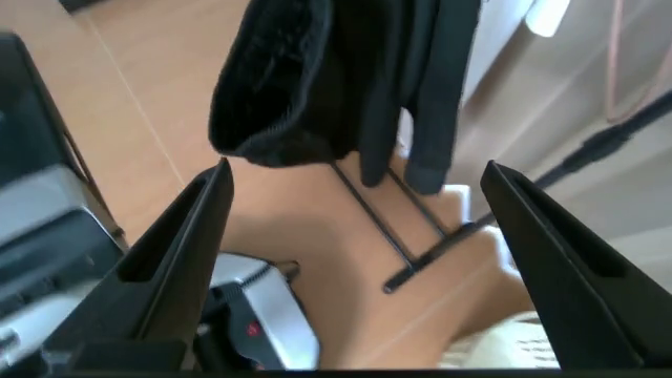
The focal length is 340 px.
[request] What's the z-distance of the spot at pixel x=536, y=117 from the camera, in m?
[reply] 0.863m
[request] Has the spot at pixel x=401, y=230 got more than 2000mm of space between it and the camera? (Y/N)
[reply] N
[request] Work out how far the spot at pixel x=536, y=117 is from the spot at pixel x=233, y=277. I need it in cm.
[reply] 87.9cm
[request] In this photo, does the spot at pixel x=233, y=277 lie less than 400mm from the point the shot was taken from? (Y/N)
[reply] N
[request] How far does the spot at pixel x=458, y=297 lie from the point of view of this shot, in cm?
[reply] 117.9cm
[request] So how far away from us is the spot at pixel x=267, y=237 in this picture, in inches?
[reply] 48.2in
